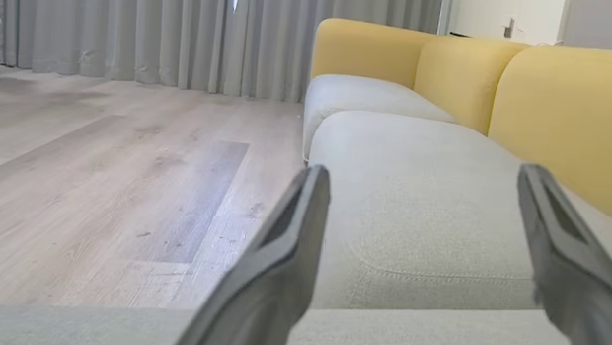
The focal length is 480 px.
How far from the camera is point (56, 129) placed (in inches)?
91.85

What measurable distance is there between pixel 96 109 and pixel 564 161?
7.790ft

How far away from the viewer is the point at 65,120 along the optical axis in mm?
2478

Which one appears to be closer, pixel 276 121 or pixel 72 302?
pixel 72 302

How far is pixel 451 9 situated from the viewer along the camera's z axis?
10.717ft

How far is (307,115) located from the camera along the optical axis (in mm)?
2061

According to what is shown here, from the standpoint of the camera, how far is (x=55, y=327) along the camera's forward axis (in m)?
0.421

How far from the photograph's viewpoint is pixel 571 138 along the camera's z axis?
1092mm

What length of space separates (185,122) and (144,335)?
239.1 cm

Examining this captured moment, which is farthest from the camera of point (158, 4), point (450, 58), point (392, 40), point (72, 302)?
point (158, 4)

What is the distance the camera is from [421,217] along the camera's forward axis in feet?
2.321

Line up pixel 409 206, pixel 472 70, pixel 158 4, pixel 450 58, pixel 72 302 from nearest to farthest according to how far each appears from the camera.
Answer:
1. pixel 409 206
2. pixel 72 302
3. pixel 472 70
4. pixel 450 58
5. pixel 158 4

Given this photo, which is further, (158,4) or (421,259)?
(158,4)

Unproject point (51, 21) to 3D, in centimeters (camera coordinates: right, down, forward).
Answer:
(-167.0, -102.1, 358.9)

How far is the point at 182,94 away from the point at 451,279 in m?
3.147

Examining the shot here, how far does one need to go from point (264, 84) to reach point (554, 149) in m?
2.770

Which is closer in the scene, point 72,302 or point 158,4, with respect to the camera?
point 72,302

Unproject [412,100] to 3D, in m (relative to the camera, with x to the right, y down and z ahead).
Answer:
(0.453, -0.312, 2.045)

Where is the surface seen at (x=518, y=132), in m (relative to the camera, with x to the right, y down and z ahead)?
(0.646, -0.119, 1.389)

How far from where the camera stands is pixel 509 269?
2.012ft

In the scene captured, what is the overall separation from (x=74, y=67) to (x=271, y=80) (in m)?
1.316

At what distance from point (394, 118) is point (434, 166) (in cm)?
57.5

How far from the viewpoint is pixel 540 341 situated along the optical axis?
1.308 feet
